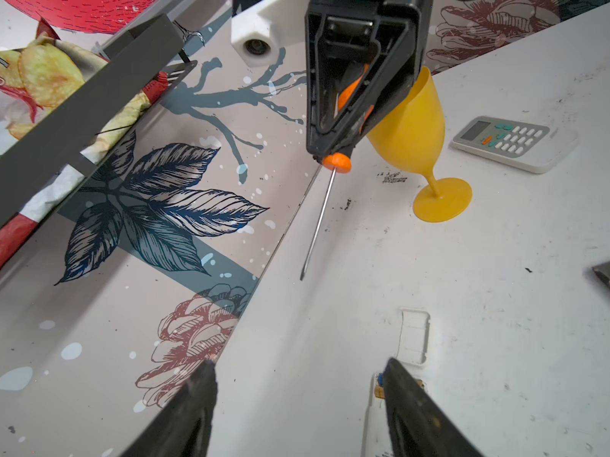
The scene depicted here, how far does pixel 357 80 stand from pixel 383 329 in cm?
25.8

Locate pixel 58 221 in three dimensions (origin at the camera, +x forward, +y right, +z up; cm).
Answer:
(36.9, -36.8, 1.0)

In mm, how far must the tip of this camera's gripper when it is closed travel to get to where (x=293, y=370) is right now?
299

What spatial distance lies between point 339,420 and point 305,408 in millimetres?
48

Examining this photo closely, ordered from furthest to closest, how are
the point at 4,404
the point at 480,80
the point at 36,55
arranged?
the point at 480,80 → the point at 4,404 → the point at 36,55

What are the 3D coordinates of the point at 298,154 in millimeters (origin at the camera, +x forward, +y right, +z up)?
(656, -17, 177)

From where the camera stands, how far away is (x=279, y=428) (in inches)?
12.82

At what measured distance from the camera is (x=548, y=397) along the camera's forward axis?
206 millimetres

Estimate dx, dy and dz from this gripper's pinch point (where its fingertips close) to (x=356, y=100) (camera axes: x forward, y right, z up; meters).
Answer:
(0.062, 0.035, 0.122)

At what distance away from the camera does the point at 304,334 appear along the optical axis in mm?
384

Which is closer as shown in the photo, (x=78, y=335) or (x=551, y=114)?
(x=551, y=114)

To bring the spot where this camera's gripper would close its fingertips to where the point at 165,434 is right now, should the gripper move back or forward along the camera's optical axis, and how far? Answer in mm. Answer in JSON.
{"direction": "back", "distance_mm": 33}

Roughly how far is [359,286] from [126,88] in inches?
14.60

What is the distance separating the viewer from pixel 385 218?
0.417 meters

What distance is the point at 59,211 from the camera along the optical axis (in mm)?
370

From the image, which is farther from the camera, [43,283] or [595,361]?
[43,283]

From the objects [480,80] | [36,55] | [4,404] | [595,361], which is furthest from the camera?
[480,80]

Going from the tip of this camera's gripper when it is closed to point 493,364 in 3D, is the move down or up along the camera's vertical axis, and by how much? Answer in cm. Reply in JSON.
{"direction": "down", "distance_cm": 6.4}

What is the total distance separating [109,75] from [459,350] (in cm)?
44.9

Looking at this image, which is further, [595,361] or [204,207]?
[204,207]

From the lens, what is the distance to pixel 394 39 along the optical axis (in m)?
0.143

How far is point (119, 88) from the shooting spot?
27.7 cm

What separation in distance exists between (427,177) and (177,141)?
433mm

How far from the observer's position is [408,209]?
0.396 meters

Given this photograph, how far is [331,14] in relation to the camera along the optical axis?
0.148 m

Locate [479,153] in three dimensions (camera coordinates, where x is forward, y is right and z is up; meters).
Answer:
(0.363, 0.241, 0.098)

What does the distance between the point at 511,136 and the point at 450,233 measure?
0.142 metres
